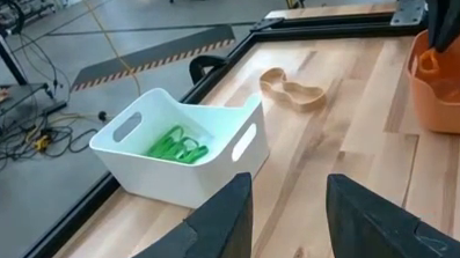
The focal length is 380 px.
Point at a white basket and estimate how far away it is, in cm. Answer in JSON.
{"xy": [235, 135], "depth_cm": 40.7}
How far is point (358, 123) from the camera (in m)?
0.50
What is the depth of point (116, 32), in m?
4.18
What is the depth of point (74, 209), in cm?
46.6
